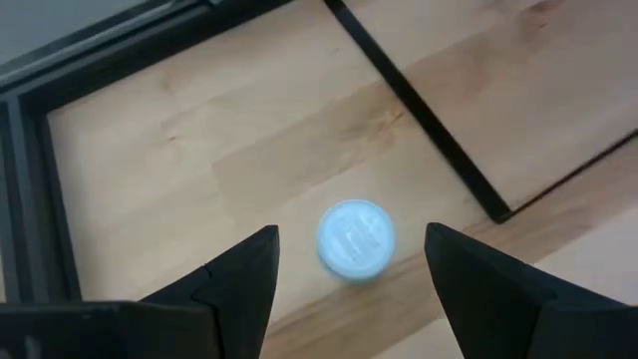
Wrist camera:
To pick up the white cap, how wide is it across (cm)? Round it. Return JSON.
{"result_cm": 3}
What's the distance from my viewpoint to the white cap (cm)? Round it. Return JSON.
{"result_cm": 11}
